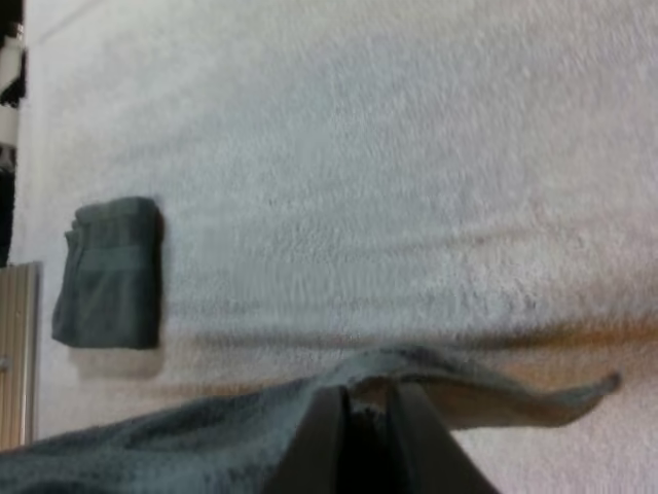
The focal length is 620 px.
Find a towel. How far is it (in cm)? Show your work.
Pixel: (106, 309)
Endpoints: (105, 347), (107, 202)
Size in pixels = √((107 − 105)² + (347 − 202)²) = 145 px
True size ≈ 14.4 cm
Distance from the camera = focal length × true size ÷ size in pixels = 620 × 14.4 ÷ 145 = 61.6 cm
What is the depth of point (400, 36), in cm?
45.5
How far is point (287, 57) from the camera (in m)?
0.508
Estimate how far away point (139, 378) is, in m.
0.628
